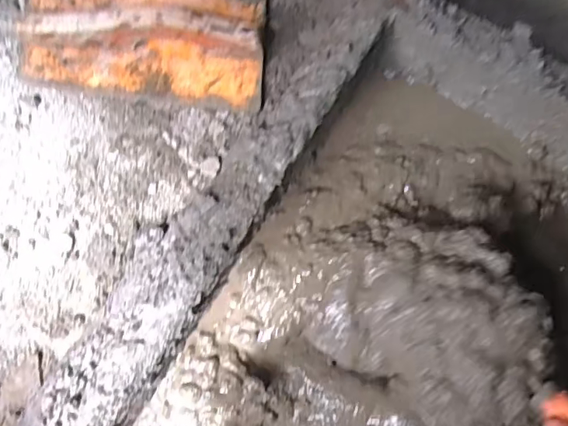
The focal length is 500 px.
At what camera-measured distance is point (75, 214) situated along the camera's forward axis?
53.5cm

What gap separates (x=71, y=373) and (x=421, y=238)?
0.359m

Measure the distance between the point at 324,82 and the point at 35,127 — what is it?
0.336 meters

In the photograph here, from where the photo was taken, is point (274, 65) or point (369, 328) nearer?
point (369, 328)

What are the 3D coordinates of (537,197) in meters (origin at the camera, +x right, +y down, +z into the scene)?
(0.259, -0.015, 0.528)

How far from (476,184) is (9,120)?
52.0 centimetres

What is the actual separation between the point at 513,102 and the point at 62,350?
20.29 inches

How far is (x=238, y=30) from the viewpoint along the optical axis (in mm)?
548

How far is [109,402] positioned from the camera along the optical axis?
14.89 inches

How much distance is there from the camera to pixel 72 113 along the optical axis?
1.866ft

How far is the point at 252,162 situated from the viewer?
441 mm

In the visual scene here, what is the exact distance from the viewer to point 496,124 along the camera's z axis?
0.551m

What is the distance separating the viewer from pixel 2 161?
0.551m

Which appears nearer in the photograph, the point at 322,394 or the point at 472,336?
the point at 472,336

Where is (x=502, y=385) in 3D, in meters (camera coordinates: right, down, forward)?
(0.178, 0.142, 0.410)

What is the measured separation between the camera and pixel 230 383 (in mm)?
457

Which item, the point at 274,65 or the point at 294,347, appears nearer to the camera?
the point at 294,347

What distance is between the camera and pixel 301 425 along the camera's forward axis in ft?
1.548

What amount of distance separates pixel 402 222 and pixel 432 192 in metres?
0.062

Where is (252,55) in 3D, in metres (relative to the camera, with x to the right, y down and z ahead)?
(-0.035, -0.173, 0.562)

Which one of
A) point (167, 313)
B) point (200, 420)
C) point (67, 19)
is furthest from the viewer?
point (67, 19)

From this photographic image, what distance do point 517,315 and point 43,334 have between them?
1.474 ft

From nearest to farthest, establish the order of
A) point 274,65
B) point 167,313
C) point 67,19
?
point 167,313 < point 67,19 < point 274,65
